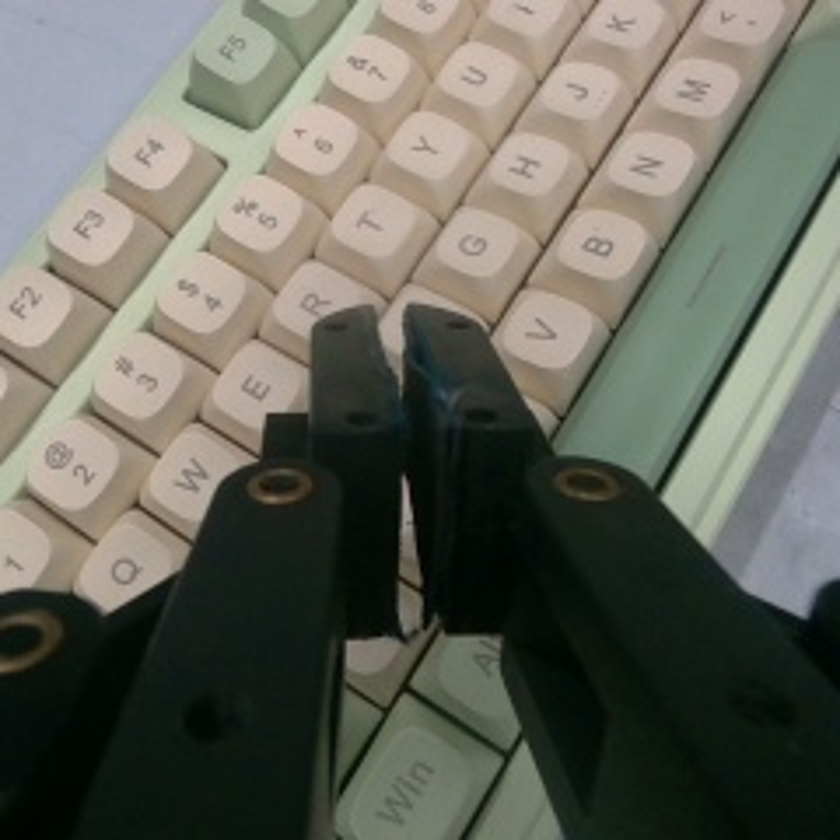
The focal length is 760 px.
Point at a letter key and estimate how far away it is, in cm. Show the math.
Location: (432, 159)
Edges: (408, 197), (453, 122)
Size in the image = √((453 − 408)² + (197 − 122)²) = 87 px
True size ≈ 1.7 cm
Distance = focal length × true size / size in the image = 760 × 1.7 / 87 = 14.9 cm
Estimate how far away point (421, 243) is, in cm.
14.1
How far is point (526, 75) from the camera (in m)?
0.15
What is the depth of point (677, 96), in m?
0.14
